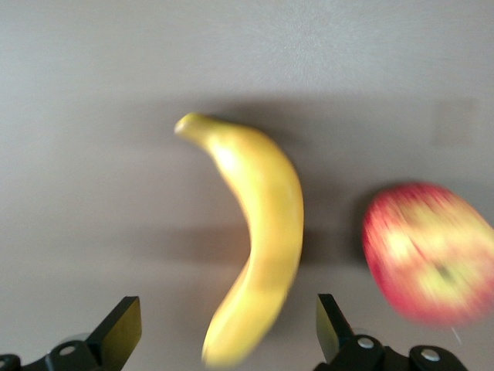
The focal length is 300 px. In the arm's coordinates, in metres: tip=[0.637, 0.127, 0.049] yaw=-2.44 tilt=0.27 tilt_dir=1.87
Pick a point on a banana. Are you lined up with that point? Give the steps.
Banana: at (262, 208)
Where the gripper would land: (244, 245)
Error right in the image ~ 0.016 m
Error up in the image ~ 0.043 m
Image right, in the arm's axes = (cos(yaw), sin(yaw)) = (cos(-2.44), sin(-2.44)) = (-0.764, -0.645)
Image up, in the arm's axes = (-sin(yaw), cos(yaw)) = (0.645, -0.764)
Move = error right * image right + error up * image up = 0.016 * (-0.764, -0.645) + 0.043 * (0.645, -0.764) = (0.016, -0.043) m
New position = tip + move = (0.637, 0.127) + (0.016, -0.043) = (0.653, 0.084) m
Length of the move = sqrt(0.016**2 + (-0.043)**2) = 0.046 m
Lined up (within 0.02 m)? 0.046 >= 0.02, so no
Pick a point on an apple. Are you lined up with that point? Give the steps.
Apple: at (431, 255)
Where the gripper would land: (244, 245)
Error right in the image ~ 0.103 m
Error up in the image ~ 0.031 m (measured parallel to the ground, though from here the point appears below the landing spot)
Image right, in the arm's axes = (cos(yaw), sin(yaw)) = (cos(-2.44), sin(-2.44)) = (-0.764, -0.645)
Image up, in the arm's axes = (-sin(yaw), cos(yaw)) = (0.645, -0.764)
Move = error right * image right + error up * image up = 0.103 * (-0.764, -0.645) + 0.031 * (0.645, -0.764) = (-0.059, -0.090) m
New position = tip + move = (0.637, 0.127) + (-0.059, -0.090) = (0.578, 0.037) m
Length of the move = sqrt((-0.059)**2 + (-0.090)**2) = 0.108 m
Lined up (within 0.02 m)? 0.108 >= 0.02, so no
